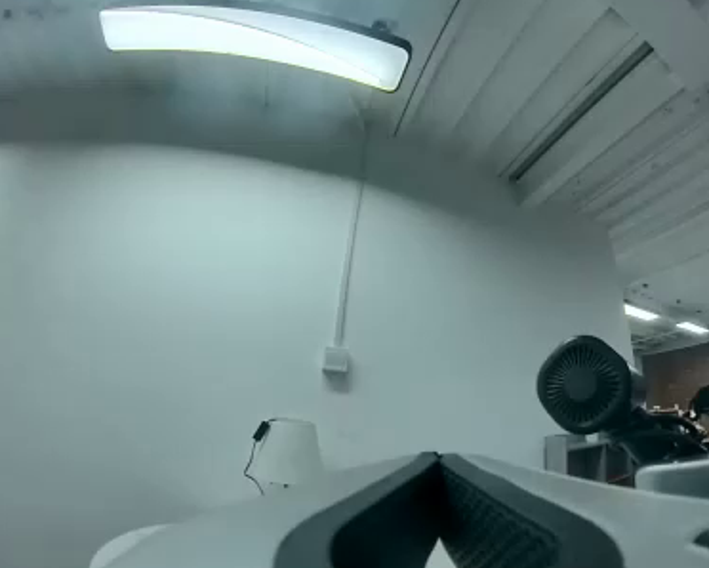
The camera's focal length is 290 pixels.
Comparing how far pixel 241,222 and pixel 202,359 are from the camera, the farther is pixel 241,222.
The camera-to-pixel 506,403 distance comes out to 109.5 centimeters.
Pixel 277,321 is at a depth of 109.3 centimeters.
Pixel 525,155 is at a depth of 150.8 centimeters.
